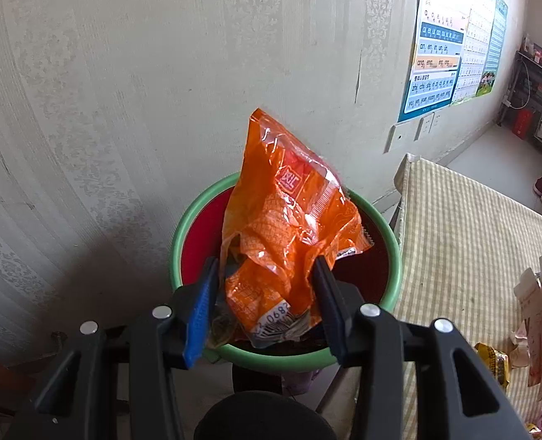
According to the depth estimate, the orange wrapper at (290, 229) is 11.6 centimeters from the camera.
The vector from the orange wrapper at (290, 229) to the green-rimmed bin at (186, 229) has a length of 19.2 centimeters.
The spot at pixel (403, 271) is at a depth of 25.9 centimeters.
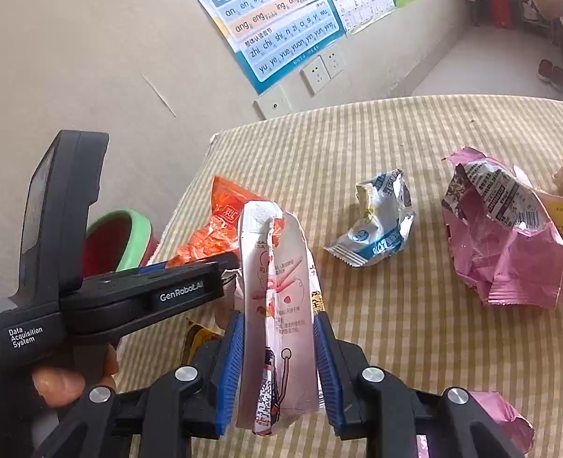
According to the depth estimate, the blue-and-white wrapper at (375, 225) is 19.2 centimeters from the camera.
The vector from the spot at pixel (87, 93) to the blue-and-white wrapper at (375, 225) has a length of 53.4 centimeters.
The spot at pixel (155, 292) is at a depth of 11.8 centimeters.
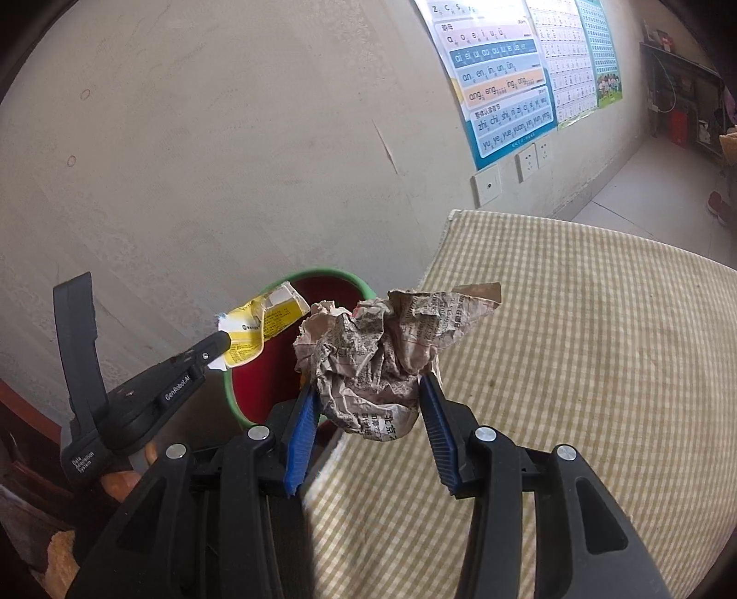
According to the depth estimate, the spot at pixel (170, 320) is 44.4 centimeters from the camera.
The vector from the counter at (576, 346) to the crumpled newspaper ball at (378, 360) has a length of 22.6 centimeters.
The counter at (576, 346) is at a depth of 21.8 centimeters.
